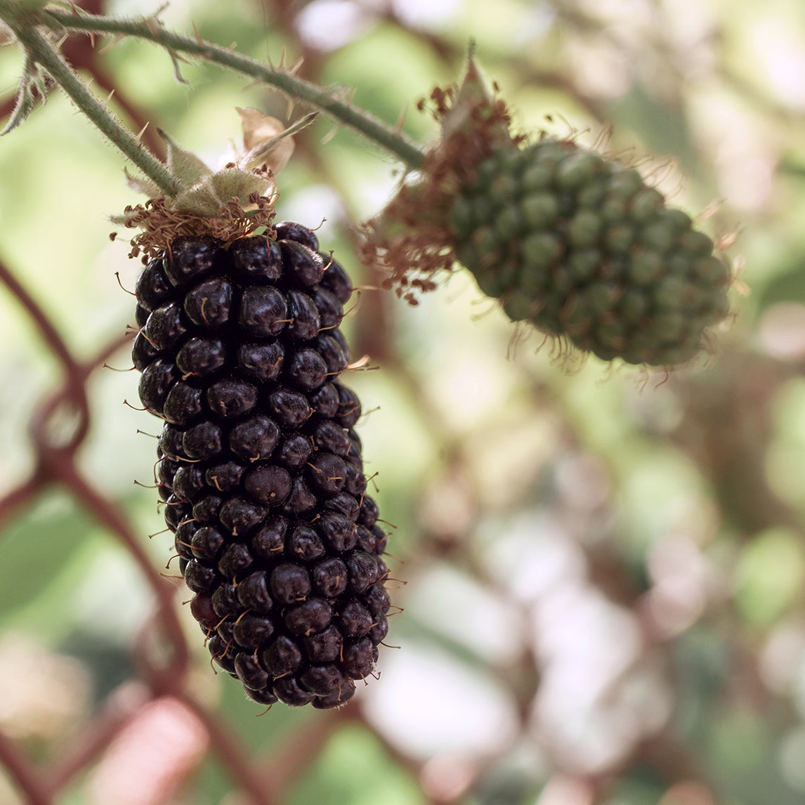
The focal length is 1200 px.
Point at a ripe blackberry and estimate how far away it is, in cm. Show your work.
Pixel: (265, 459)
Edges: (220, 241), (313, 704)
Size in pixels = sqrt((313 - 220)**2 + (704 - 241)**2) = 472 px
True size ~ 4.0 cm
Depth = focal length * true size / size in pixels = 1200 * 4.0 / 472 = 10.2 cm
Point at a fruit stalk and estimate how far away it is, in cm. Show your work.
Pixel: (249, 70)
Edges: (49, 9), (423, 154)
Size in pixels = sqrt((423 - 49)**2 + (154 - 9)**2) = 401 px
True size ~ 3.6 cm
Depth = focal length * true size / size in pixels = 1200 * 3.6 / 401 = 10.8 cm
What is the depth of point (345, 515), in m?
0.103
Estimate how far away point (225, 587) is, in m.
0.101
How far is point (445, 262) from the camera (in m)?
0.117
